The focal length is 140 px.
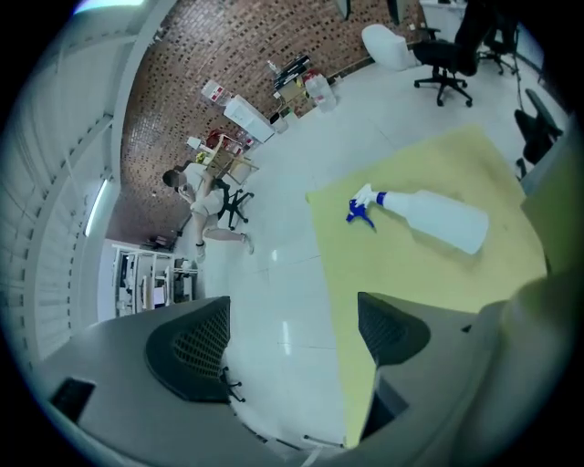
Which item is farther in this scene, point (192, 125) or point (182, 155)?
point (182, 155)

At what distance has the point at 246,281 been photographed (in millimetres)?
1640

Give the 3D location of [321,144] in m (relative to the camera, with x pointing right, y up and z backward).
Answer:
(0.306, 0.967, -1.379)

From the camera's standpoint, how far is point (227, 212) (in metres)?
2.294

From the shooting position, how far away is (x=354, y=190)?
35.2 centimetres

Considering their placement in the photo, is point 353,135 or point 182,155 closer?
point 353,135

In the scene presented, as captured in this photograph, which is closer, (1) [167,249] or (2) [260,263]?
(2) [260,263]

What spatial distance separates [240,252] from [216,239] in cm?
46.7

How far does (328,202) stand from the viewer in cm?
39.4

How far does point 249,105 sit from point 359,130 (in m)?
1.669

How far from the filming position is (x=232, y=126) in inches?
76.26

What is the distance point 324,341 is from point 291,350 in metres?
0.389

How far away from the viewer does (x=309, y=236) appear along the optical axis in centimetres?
124.5

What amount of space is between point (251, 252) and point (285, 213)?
65.8 cm

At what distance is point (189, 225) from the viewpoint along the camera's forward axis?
408.9cm

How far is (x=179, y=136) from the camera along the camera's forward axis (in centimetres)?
175.7

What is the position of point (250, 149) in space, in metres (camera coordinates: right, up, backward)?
(-0.838, 1.570, -2.350)

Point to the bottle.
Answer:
[439, 216]
